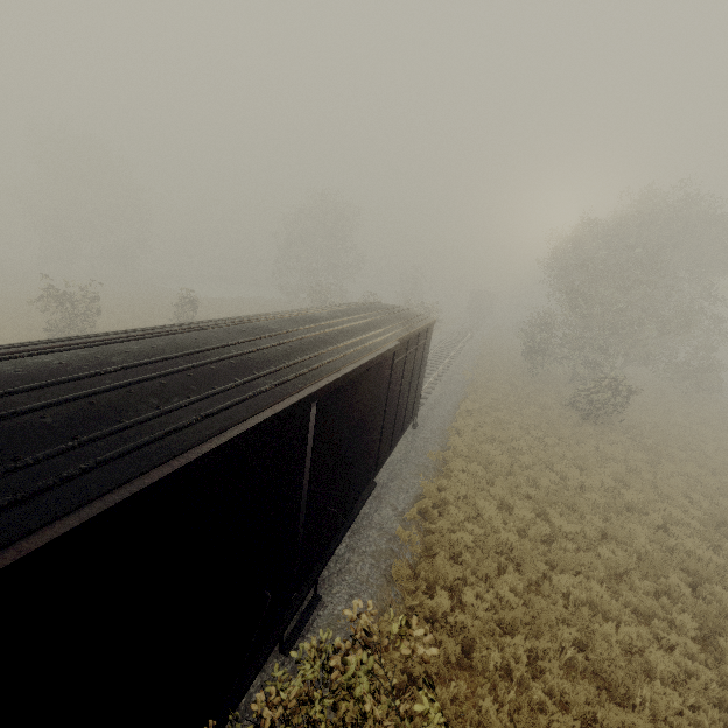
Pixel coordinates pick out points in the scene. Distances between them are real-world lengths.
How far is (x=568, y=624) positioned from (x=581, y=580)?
148cm

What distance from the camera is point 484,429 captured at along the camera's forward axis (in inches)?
649

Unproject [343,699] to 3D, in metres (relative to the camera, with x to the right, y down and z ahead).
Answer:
(-0.18, 3.07, 3.39)

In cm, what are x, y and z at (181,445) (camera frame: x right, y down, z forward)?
(-138, 61, 282)

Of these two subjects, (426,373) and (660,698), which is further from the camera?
(426,373)

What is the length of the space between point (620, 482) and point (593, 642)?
9.35 meters

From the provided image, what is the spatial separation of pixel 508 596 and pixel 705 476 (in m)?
13.2

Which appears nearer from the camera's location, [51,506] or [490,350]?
[51,506]

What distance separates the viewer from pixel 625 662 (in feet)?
24.4

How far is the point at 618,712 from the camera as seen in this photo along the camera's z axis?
618cm

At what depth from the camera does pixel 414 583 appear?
28.1 feet

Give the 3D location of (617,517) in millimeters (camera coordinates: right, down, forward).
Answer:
(8181, 4943, 11932)

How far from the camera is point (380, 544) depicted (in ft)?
29.7

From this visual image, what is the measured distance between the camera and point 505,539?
1005cm

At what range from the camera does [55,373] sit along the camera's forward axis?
325 cm

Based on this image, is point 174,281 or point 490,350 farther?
point 174,281

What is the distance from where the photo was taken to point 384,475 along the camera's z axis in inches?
466

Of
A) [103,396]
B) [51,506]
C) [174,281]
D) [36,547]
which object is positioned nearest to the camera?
[36,547]

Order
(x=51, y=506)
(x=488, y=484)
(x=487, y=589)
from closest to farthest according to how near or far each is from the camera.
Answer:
1. (x=51, y=506)
2. (x=487, y=589)
3. (x=488, y=484)

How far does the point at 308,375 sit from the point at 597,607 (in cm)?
892
